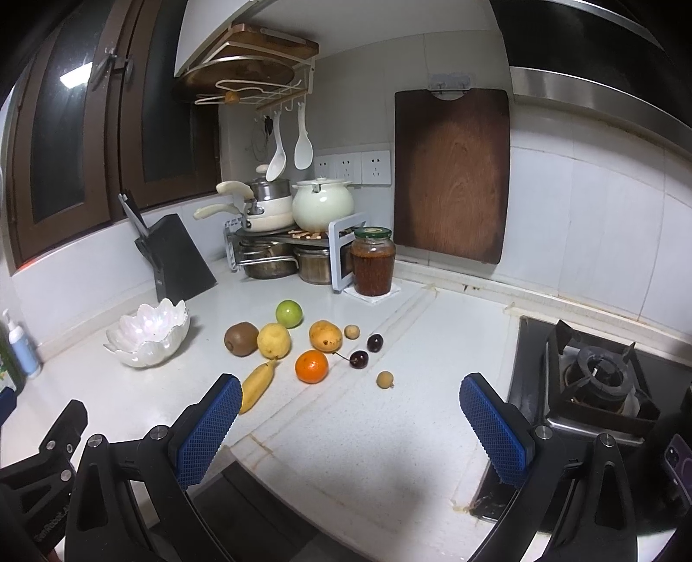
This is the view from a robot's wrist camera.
How much distance separates the camera from the banana @ [257, 387]? [millimetres] No need to be exact.
Somewhere near 336 mm.

What's the camera's distance to the mango @ [325, 336]? [millimetres] No need to be exact.
Looks like 412 mm.

Tell me the distance from the camera to the lemon @ [273, 341]. [millimetres] No need to be exact.
Approximately 398 mm.

Give the depth of the green apple @ [289, 313] relative to the camera. [millimetres] No need to be exact.
It's roughly 482 mm from the lens.

Looking at this photo, is the kiwi @ [240, 338] farther from the camera than the surface at [408, 288]? True or false?
false

